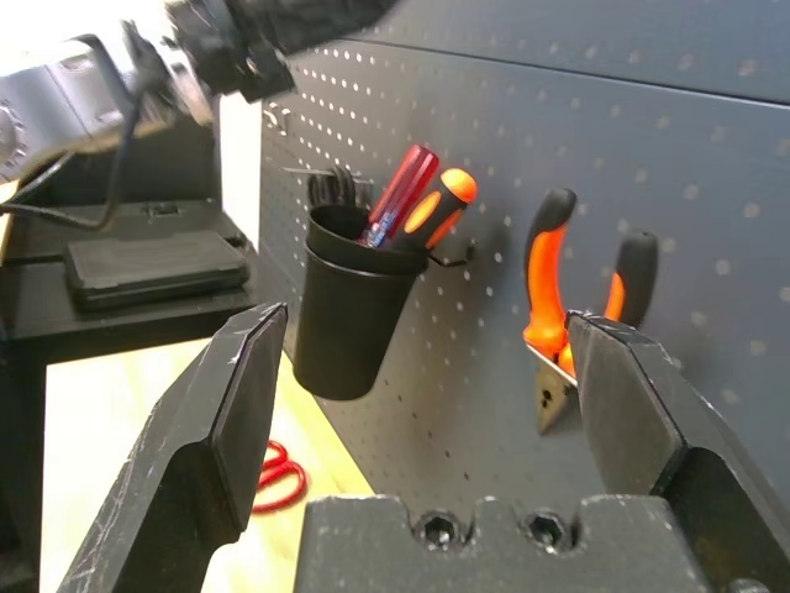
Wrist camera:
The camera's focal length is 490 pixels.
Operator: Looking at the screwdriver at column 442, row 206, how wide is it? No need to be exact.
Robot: roughly 2 cm
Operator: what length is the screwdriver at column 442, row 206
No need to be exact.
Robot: roughly 6 cm
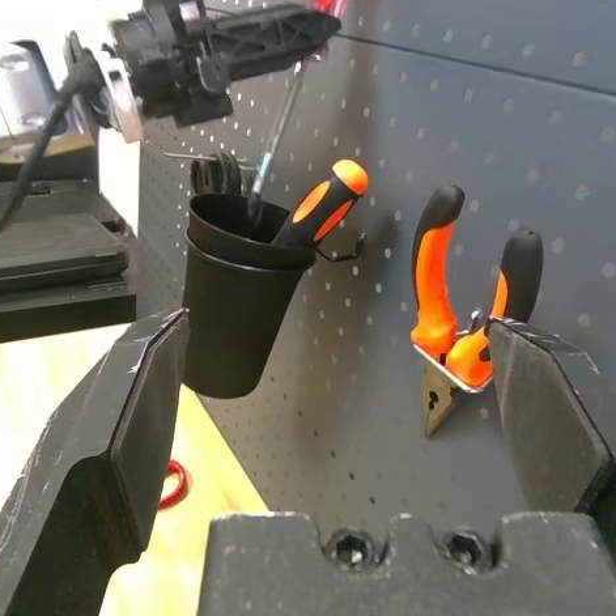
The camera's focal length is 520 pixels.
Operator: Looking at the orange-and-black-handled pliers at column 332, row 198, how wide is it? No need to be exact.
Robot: roughly 2 cm
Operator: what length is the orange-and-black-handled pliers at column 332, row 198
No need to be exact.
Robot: roughly 6 cm
